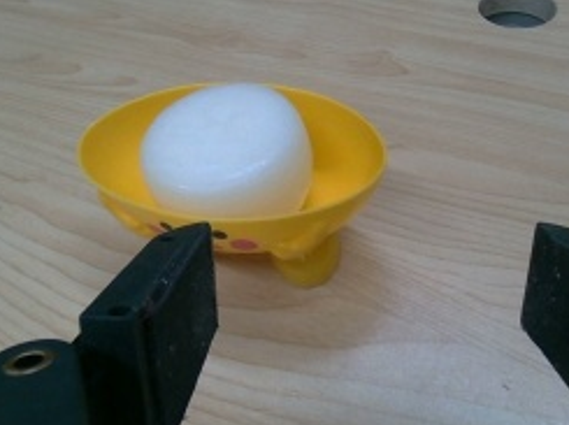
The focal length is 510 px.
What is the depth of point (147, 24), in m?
0.370
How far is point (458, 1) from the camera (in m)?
0.347
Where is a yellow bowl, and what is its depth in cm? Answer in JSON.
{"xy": [298, 238], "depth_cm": 18.3}
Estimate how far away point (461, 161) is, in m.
0.257
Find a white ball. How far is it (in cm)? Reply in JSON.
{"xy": [226, 142], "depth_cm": 18.7}
